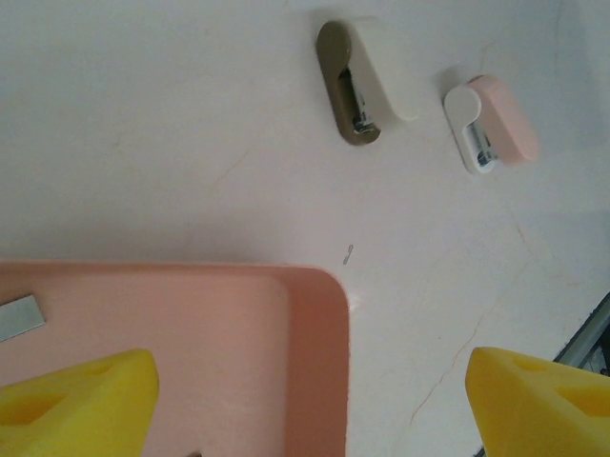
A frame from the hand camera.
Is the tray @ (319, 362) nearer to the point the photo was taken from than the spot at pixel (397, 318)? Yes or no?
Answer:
Yes
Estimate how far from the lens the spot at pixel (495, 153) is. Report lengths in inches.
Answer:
10.0 inches
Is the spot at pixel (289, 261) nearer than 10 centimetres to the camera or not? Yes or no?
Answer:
No
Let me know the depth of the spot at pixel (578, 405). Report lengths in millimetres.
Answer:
69 millimetres
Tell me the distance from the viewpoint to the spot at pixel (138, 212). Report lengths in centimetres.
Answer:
16.2 centimetres
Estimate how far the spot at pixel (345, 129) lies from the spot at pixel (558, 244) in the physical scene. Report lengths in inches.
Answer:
9.7 inches
